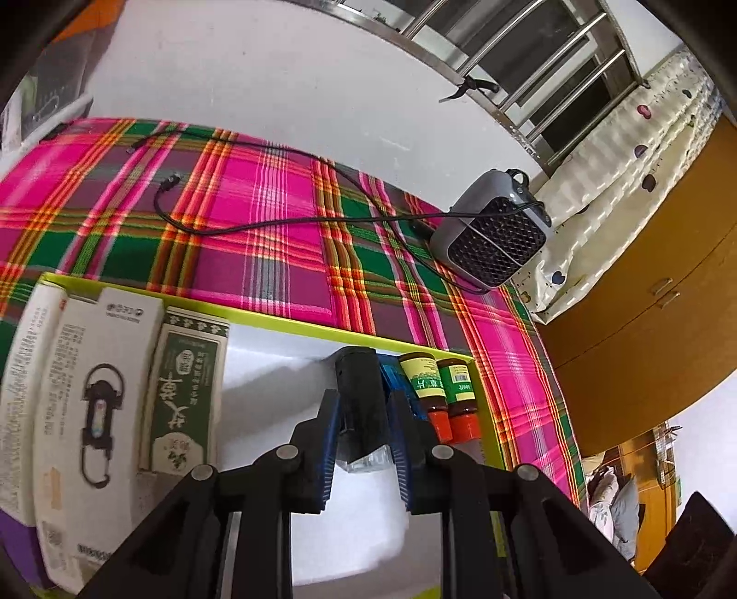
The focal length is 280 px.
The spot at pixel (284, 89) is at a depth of 13.4 inches.
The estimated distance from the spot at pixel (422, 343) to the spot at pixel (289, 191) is 7.4 inches.
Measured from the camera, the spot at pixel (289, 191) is 9.7 inches away.
